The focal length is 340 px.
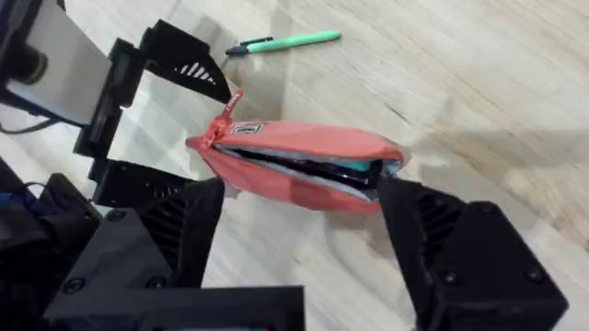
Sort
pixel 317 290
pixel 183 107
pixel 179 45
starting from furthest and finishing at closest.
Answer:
pixel 183 107 > pixel 317 290 > pixel 179 45

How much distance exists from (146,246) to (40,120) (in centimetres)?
56.2

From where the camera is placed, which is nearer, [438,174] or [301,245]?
[438,174]

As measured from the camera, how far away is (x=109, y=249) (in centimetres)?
12.2

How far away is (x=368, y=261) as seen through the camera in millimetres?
384

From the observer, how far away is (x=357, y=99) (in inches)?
14.97

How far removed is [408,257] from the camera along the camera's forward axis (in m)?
0.137

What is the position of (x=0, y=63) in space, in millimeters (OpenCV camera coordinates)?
(-155, -51, 175)

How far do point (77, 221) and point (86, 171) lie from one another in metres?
0.080

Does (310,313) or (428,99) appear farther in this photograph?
(310,313)

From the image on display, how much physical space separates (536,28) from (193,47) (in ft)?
1.081

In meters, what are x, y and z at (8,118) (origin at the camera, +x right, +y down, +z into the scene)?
(-0.488, -0.072, 0.566)

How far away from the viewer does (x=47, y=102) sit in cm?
21.3

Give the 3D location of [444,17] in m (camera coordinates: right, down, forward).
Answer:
(0.152, -0.148, 0.348)

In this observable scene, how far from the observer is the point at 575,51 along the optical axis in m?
0.314

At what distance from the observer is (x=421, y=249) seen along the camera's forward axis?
128 mm

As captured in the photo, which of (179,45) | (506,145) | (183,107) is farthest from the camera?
(183,107)

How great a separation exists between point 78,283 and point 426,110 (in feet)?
1.105

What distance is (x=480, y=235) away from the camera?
0.404 feet

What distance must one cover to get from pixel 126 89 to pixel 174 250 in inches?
8.20

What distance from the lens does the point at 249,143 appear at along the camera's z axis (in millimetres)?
327

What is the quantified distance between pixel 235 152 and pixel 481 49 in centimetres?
27.0

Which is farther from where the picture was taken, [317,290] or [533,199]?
[317,290]
